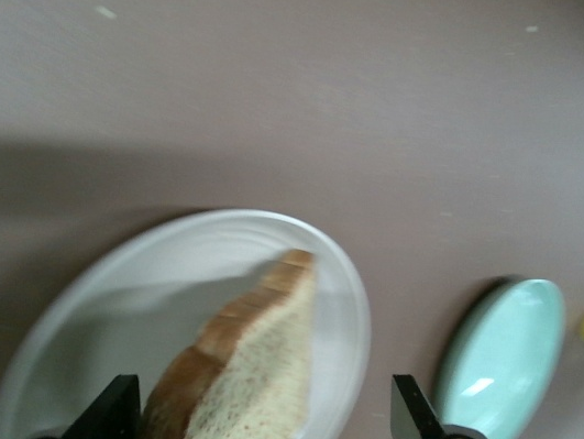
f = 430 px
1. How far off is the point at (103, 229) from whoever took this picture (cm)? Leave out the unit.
19.9
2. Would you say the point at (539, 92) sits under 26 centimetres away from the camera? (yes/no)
No.
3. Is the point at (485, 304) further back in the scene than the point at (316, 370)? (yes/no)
Yes.
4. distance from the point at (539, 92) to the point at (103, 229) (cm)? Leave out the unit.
39.2
